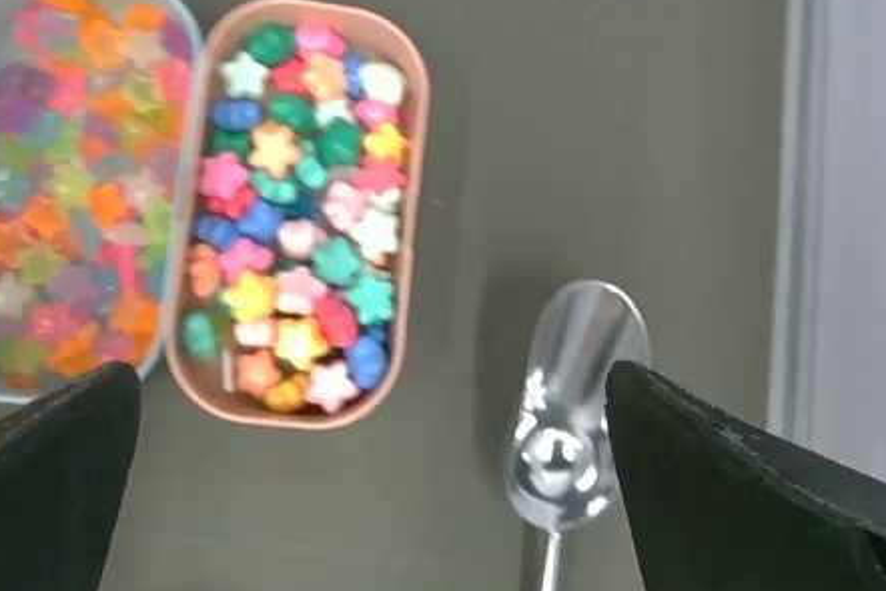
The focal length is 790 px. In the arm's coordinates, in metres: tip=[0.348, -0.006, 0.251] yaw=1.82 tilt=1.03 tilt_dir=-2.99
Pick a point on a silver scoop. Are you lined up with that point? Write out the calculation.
Silver scoop: pixel (562, 479)
Spot straight below the gripper: (301, 379)
Gap right in the picture ≈ 0.123 m
Gap up in the picture ≈ -0.048 m
Picture right, in the arm's axes = (cos(yaw), sin(yaw)) = (cos(1.82), sin(1.82)) = (-0.247, 0.969)
Picture up, in the arm's axes = (-sin(yaw), cos(yaw)) = (-0.969, -0.247)
Move = gap right * picture right + gap up * picture up = 0.123 * (-0.247, 0.969) + (-0.048) * (-0.969, -0.247) = (0.016, 0.131) m
Target = tip + move = (0.348, -0.006) + (0.016, 0.131) = (0.364, 0.125) m
Distance to move = sqrt(0.016^2 + 0.131^2) = 0.132 m
Lined up (within 0.02 m)? 0.132 >= 0.02, so no
